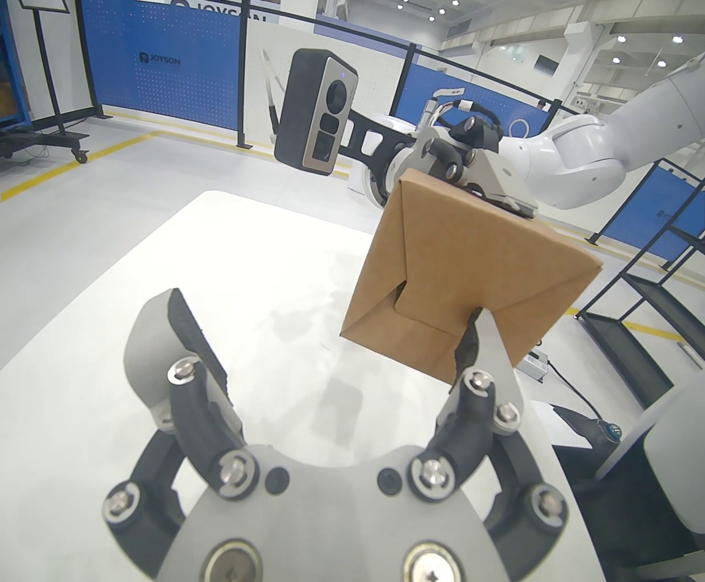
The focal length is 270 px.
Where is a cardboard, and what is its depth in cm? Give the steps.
Position in the image: (446, 253)
Edges: (369, 251), (552, 325)
Size in the image = sqrt((552 - 369)**2 + (325 - 251)**2) = 197 px
Actual size ~ 8.6 cm
Distance from the camera = focal length * actual size / size in the image = 270 * 8.6 / 197 = 11.8 cm
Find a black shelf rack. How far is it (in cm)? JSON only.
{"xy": [625, 348], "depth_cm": 150.5}
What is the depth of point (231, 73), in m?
2.241
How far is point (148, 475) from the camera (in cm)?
6.9
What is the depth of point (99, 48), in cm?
208.6
